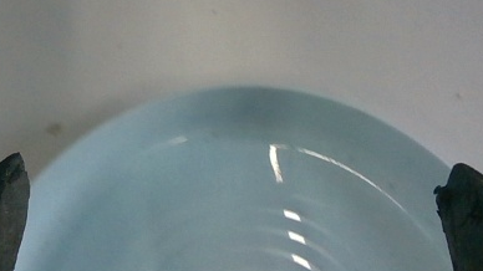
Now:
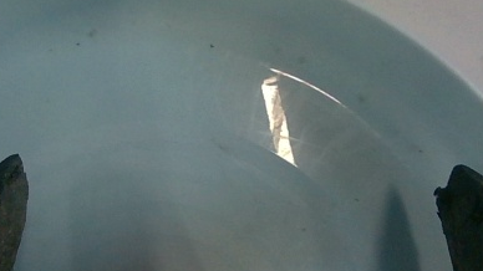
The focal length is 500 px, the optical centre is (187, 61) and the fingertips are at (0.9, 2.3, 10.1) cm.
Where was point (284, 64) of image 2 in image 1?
[342, 160]
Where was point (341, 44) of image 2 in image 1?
[379, 148]
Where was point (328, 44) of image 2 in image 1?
[370, 148]
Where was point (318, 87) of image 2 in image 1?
[364, 177]
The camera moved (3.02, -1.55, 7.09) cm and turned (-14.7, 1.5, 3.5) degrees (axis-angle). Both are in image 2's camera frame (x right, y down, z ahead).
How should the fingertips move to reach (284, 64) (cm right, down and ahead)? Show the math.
In image 1: (342, 160)
Lens distortion: small
With the camera's turn undone = (342, 160) rotated by (14.7, -1.5, -3.5) degrees = (327, 21)
Disparity in x = 327 - 284 = 43 px
Pixels from centre = 327 - 187 = 140 px
Depth = (focal length * move right - pixels from centre * move ahead) / disparity = (500 * 3.02 - 140 * 7.09) / 43 = (1510 - 992.6) / 43 = 517.4 / 43 = 12.0 cm
Right of the camera = (x - centre x) * depth / focal length = (284 - 187) * 12.0 / 500 = 2.3 cm
Down from the camera = (y - centre y) * depth / focal length = (64 - 61) * 12.0 / 500 = 0.1 cm
Offset = (right, down, depth) - fingertips = (2.3, 0.1, 12.0) - (0.9, 2.3, 10.1) = (1.4, -2.2, 1.9) cm
If I closed now, would that point be between the fingertips? no
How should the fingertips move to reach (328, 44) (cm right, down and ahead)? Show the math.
In image 1: (370, 148)
Lens distortion: small
With the camera's turn undone = (370, 148) rotated by (14.7, -1.5, -3.5) degrees = (355, 8)
Disparity in y = 8 - 44 = -36 px
Pixels from centre = 8 - 61 = -53 px
Depth = (focal length * move down - pixels from centre * move ahead) / disparity = (500 * (-1.55) - (-53) * 7.09) / (-36) = (-775 - (-375.77)) / (-36) = -399.23 / (-36) = 11.1 cm
Right of the camera = (x - centre x) * depth / focal length = (328 - 187) * 11.1 / 500 = 3.1 cm
Down from the camera = (y - centre y) * depth / focal length = (44 - 61) * 11.1 / 500 = -0.4 cm
Offset = (right, down, depth) - fingertips = (3.1, -0.4, 11.1) - (0.9, 2.3, 10.1) = (2.2, -2.7, 1.0) cm
If I closed now, would that point be between the fingertips? no
